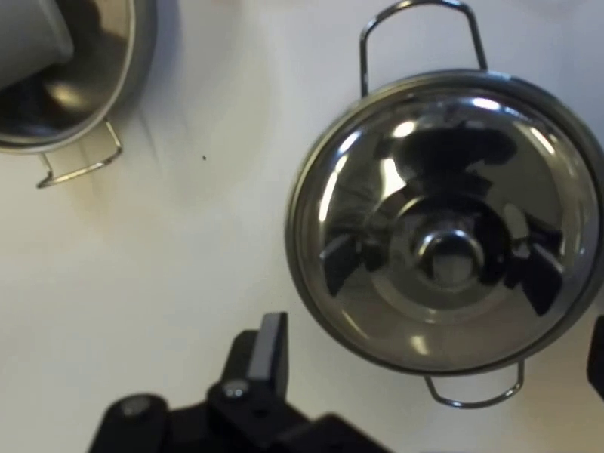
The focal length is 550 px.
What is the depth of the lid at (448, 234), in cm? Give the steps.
True span ≈ 8.9 cm
Endpoints: (428, 372), (474, 70)
Span in the image = √((474 − 428)² + (372 − 70)²) = 305 px
Distance = focal length × true span / span in the image = 550 × 8.9 / 305 = 16.0 cm
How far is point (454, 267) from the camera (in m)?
0.15
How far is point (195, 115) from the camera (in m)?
0.23
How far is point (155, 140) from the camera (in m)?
0.23
